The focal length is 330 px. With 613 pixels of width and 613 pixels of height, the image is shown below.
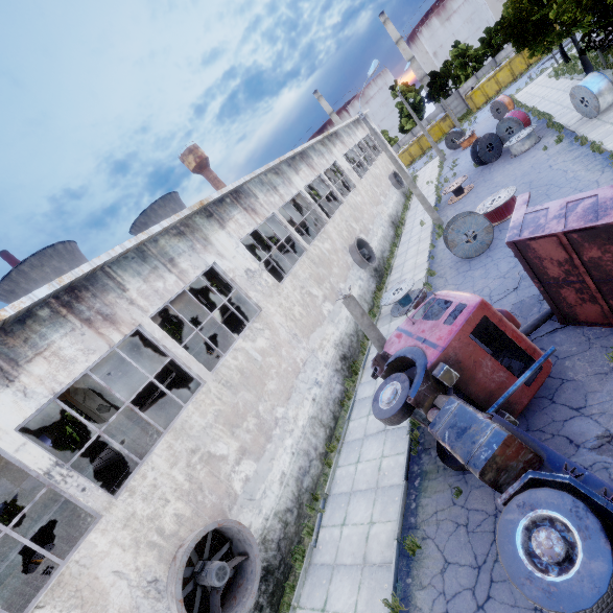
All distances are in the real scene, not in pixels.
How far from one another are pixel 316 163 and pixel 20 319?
20.5 metres

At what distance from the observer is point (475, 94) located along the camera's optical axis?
155 feet

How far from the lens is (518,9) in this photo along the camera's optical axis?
2385 cm

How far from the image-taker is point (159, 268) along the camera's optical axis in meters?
11.3

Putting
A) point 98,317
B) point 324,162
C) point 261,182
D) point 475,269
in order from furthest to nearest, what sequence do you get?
point 324,162 → point 261,182 → point 475,269 → point 98,317

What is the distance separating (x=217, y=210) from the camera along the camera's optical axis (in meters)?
14.6

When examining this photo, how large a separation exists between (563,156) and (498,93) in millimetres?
37451

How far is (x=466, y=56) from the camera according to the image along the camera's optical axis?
5167 centimetres

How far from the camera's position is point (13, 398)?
24.1 ft

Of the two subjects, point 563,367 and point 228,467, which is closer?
point 563,367

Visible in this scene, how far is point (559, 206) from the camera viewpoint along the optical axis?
8.06 meters

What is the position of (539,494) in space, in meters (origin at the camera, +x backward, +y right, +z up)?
(-4.09, 2.96, -2.39)

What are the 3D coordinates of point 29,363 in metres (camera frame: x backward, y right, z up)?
(-7.81, -6.32, -1.33)

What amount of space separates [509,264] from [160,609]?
51.0 ft

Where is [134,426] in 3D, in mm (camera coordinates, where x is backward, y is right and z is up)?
(-11269, -5761, -4039)

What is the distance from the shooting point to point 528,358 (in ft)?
28.3

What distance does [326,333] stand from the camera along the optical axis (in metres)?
15.9

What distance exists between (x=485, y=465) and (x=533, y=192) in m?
17.1

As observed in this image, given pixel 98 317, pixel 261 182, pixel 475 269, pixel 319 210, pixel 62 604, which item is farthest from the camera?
pixel 319 210

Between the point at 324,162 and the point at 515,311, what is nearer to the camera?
the point at 515,311

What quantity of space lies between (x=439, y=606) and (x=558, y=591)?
4.11m

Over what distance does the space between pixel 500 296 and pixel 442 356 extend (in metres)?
6.69

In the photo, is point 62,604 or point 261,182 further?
point 261,182
